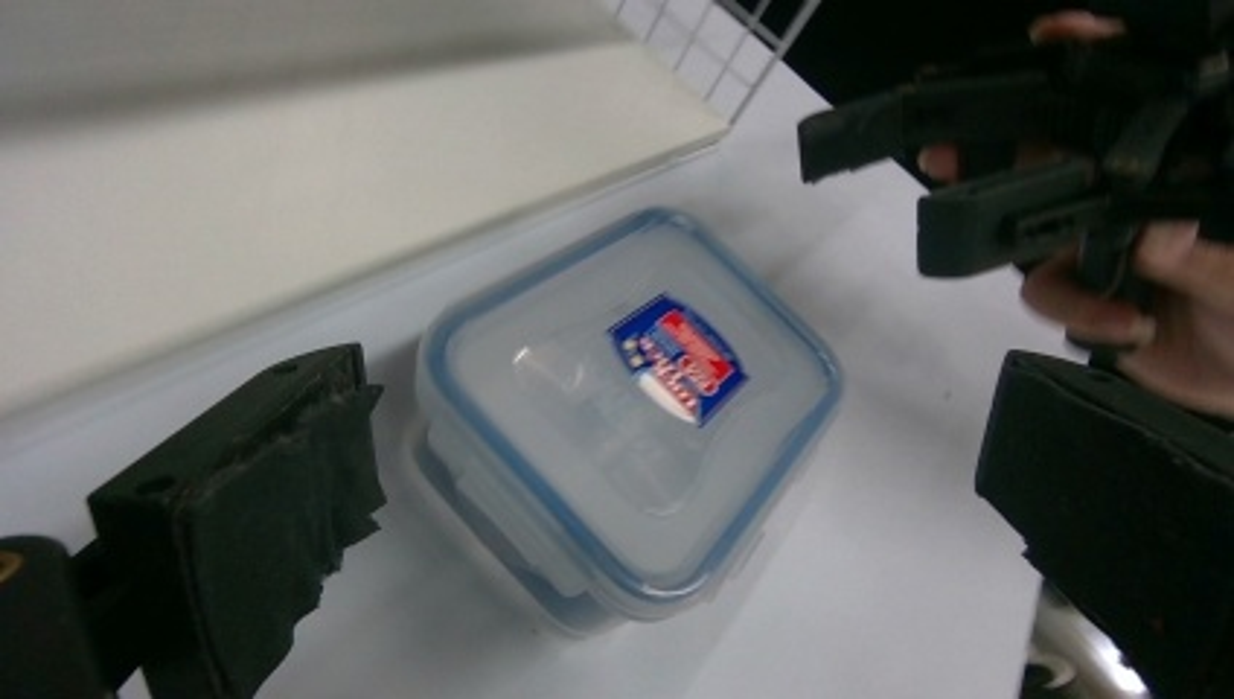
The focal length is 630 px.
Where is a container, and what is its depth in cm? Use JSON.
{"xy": [627, 423], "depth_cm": 16.0}
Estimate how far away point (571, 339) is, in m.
0.168
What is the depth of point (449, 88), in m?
0.266
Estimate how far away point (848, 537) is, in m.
0.240
